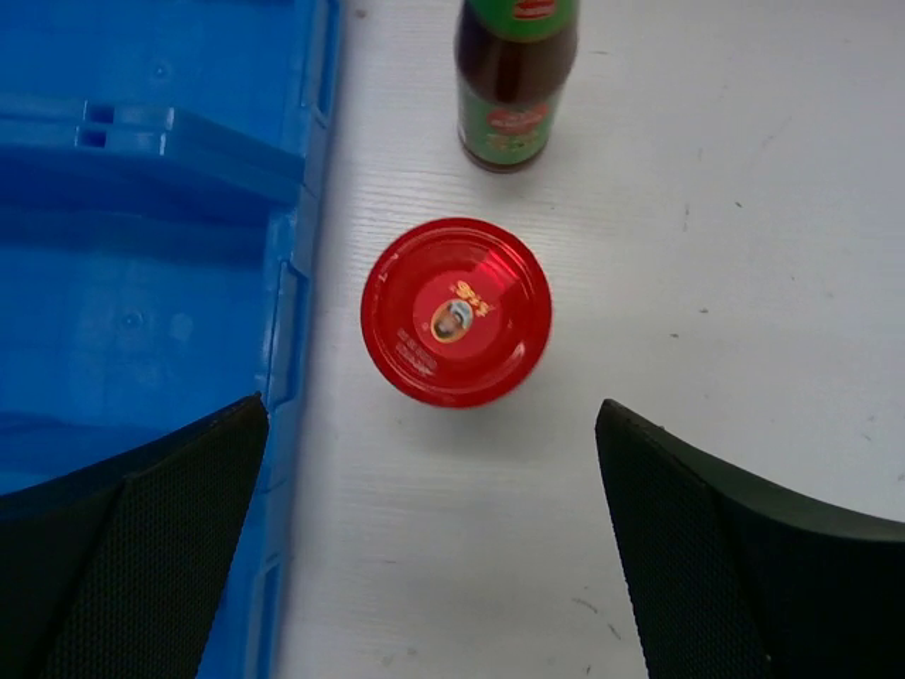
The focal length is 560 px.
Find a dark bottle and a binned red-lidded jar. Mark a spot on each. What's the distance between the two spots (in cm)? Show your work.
Dark bottle: at (516, 45), depth ≈ 20.4 cm
Binned red-lidded jar: at (457, 307), depth ≈ 18.8 cm
Offset in the image plane ≈ 10.1 cm
Depth offset = 20.4 - 18.8 = 1.6 cm
Total distance = √(offset in the image plane² + depth offset²) = √(10.1² + 1.6²) = 10.2 cm
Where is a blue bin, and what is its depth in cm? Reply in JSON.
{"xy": [164, 123], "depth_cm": 21.7}
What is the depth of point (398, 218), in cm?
32.5
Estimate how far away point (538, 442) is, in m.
0.318
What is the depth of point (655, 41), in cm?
32.4
